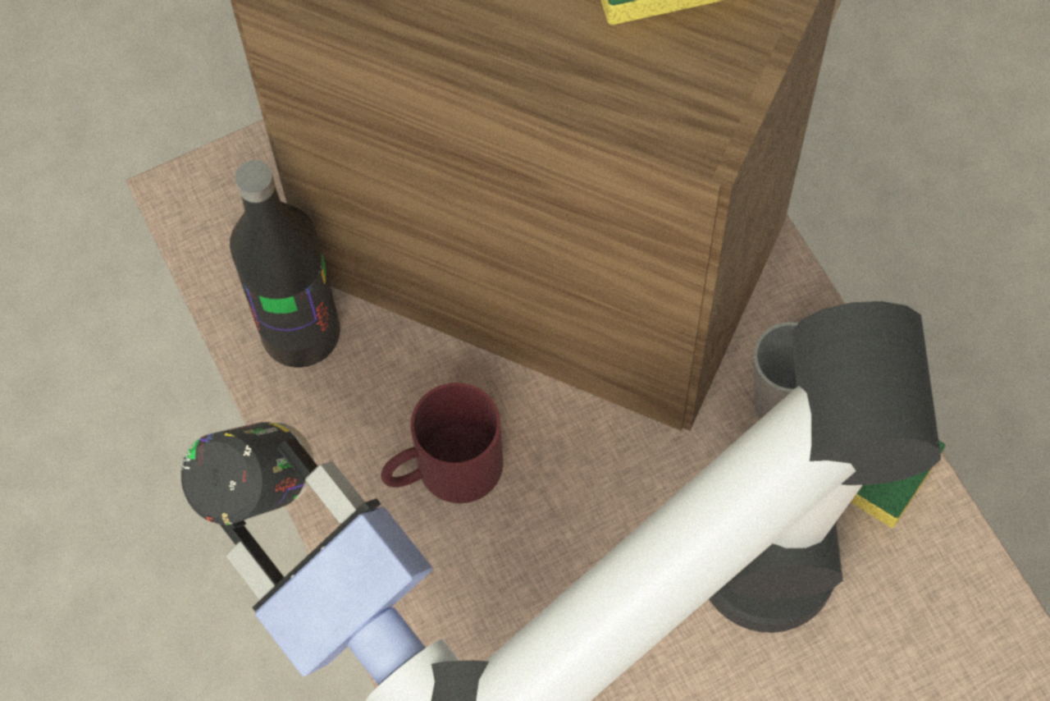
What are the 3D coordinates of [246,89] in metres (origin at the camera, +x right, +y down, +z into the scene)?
(-0.418, -0.392, 2.840)

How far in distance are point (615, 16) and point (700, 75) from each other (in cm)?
7.6

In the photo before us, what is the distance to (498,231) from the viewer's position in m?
1.550

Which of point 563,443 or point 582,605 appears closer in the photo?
point 582,605

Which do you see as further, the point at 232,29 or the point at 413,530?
the point at 232,29

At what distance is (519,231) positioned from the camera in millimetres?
1532

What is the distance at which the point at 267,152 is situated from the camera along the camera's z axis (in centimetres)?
188.3

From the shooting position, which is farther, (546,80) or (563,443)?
(563,443)

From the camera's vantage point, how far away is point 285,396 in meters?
1.775

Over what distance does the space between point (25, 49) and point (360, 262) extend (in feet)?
4.415

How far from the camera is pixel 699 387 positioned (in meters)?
1.675

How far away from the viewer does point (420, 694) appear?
1.359m

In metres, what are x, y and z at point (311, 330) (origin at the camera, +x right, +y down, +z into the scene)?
(-0.195, -0.018, 1.724)

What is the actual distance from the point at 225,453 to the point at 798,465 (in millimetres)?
414

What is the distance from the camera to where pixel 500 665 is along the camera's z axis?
1.356m

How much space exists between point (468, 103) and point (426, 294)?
1.238ft

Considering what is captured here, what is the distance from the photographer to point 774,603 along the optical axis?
64.95 inches

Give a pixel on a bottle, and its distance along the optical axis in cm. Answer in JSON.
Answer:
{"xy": [282, 272], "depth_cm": 161.3}
